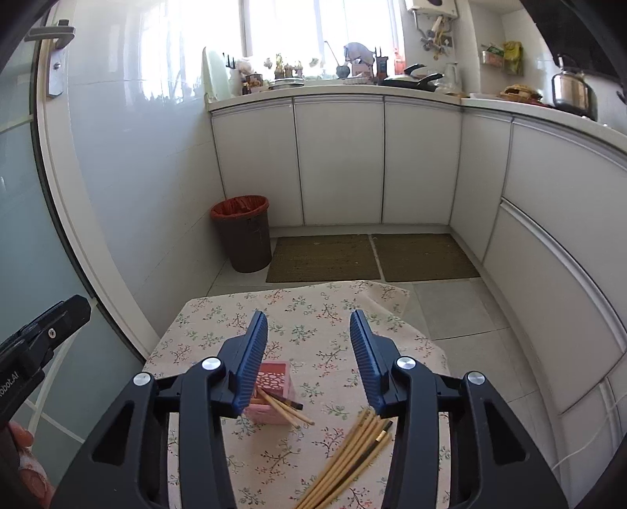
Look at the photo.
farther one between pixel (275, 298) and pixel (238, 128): Pixel (238, 128)
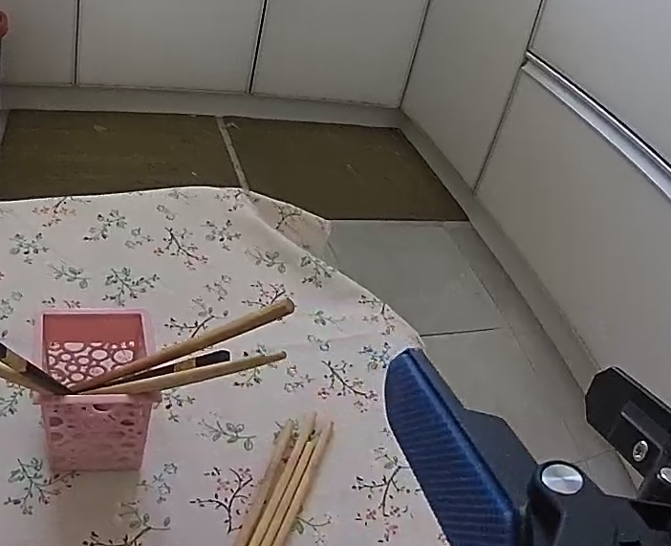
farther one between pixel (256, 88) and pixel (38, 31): Pixel (256, 88)
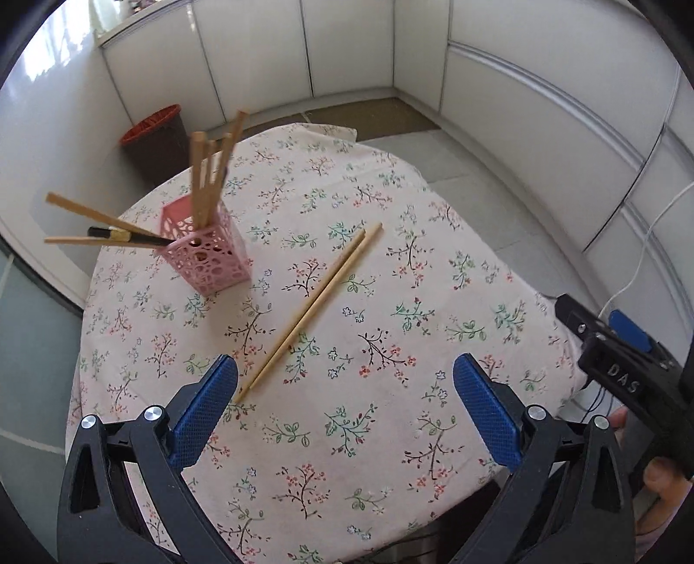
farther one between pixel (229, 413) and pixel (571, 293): Pixel (571, 293)
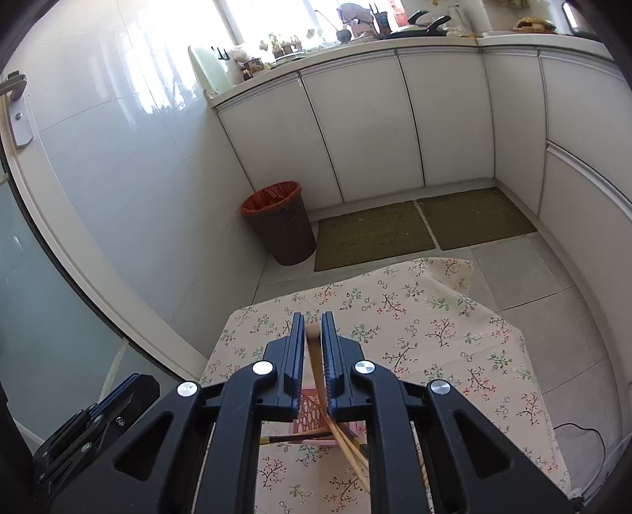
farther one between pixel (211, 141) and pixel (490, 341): Pixel (211, 141)
